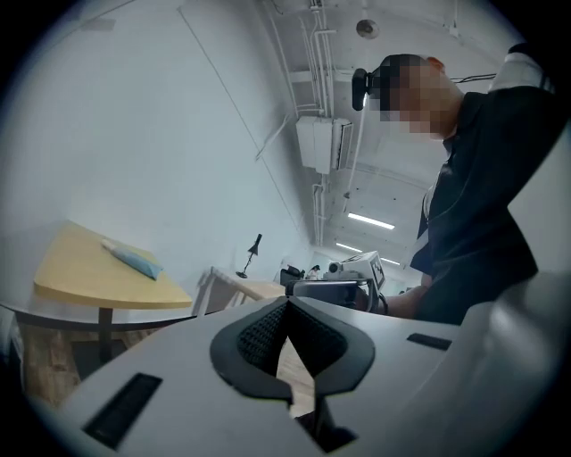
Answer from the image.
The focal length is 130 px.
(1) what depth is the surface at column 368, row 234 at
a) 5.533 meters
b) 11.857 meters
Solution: a
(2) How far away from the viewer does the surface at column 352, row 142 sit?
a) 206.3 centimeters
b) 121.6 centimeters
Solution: a
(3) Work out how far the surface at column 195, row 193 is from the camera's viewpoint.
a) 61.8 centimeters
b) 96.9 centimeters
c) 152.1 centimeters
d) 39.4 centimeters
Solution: b
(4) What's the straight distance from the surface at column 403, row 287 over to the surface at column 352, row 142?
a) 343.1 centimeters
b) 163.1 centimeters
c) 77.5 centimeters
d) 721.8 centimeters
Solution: d
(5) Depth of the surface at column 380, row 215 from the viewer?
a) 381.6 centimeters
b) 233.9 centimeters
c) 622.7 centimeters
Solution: a
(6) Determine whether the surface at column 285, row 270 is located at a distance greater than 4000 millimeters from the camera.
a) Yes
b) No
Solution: b
